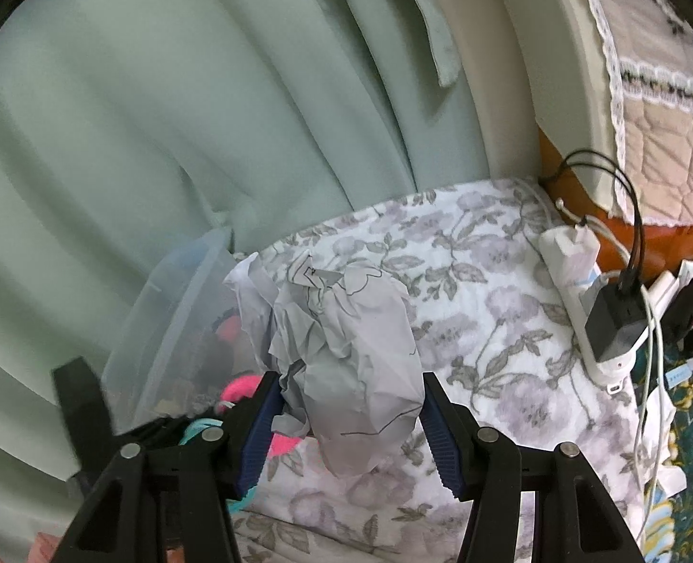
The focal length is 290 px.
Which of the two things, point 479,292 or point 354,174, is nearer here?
point 479,292

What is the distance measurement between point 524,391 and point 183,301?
1.163 ft

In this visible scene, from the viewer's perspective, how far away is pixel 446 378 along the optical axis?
0.261 meters

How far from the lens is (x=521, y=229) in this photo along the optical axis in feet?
1.069

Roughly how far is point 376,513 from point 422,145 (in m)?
0.447

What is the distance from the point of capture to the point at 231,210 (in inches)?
21.10

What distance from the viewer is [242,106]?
1.135 ft

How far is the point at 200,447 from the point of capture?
65 mm

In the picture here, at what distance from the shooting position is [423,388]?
0.095 metres

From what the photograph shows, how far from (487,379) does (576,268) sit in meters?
0.135

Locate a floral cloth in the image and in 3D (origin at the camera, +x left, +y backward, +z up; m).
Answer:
[474,307], at (-0.139, -0.295, -0.028)

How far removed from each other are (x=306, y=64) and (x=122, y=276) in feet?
1.654

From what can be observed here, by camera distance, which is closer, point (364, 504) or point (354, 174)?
point (364, 504)

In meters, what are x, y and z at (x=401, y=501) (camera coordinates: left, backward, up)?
(-0.049, -0.200, -0.193)

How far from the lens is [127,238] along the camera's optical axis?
0.444 metres

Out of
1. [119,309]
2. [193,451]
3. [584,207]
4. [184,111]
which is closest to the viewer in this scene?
[193,451]

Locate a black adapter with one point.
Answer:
(617, 317)

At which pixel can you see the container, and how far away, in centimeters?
[183, 307], 27.7 centimeters

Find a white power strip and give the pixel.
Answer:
[574,269]

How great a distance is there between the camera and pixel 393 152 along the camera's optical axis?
0.388 meters

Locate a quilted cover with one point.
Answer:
(665, 131)

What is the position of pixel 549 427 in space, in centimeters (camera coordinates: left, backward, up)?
(-17.5, -18.2, -12.2)

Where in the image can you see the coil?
(240,389)
